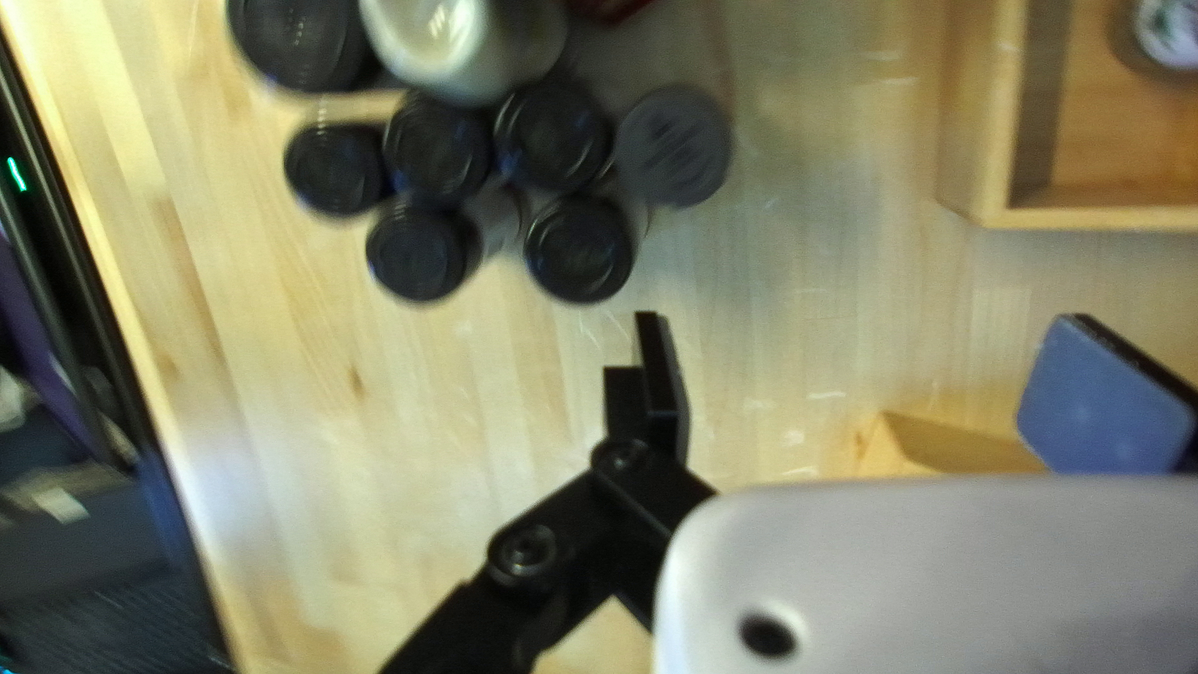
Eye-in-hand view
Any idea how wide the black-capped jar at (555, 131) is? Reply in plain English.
Just about 4.5 centimetres.
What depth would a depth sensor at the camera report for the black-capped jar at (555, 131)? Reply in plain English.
24.1 centimetres, roughly.
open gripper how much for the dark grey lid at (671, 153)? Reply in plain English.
That'd be about 4.1 centimetres.
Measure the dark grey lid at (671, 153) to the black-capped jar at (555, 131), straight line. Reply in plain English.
Estimated: 4.4 centimetres.
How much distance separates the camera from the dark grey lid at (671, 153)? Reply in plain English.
Around 23.3 centimetres.
